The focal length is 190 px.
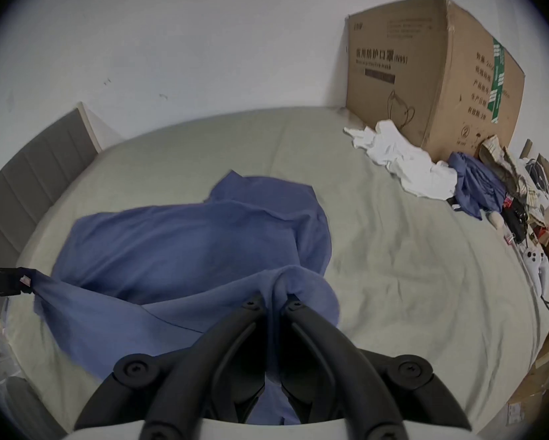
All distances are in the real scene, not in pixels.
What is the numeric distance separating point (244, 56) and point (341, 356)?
995 mm

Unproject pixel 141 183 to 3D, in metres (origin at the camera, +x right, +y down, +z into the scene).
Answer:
(-0.368, -0.099, 0.433)

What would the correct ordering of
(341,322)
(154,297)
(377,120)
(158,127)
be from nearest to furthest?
(341,322) → (154,297) → (377,120) → (158,127)

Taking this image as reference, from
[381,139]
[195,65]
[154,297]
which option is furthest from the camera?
[195,65]

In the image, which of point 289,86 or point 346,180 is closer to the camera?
point 346,180

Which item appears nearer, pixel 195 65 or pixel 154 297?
pixel 154 297

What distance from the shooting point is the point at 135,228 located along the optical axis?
0.300 metres

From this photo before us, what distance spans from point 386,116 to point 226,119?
0.650 m

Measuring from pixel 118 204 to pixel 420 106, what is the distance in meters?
0.830

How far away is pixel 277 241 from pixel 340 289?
106mm

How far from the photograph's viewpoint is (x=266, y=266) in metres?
0.236

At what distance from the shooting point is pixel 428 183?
1.050 ft

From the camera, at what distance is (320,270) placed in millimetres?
230

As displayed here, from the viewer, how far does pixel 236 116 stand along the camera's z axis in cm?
75.6

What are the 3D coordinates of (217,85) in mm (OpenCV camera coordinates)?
(-273, -640, 731)

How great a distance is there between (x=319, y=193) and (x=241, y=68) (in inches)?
30.19

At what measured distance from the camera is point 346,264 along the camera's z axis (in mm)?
244

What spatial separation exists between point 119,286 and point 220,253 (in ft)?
0.598

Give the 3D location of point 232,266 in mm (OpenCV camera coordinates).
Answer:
(-56, 62, 244)

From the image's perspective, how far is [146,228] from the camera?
0.295 meters

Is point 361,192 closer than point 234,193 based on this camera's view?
No

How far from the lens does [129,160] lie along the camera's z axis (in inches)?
22.72

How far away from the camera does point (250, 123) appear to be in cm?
65.5
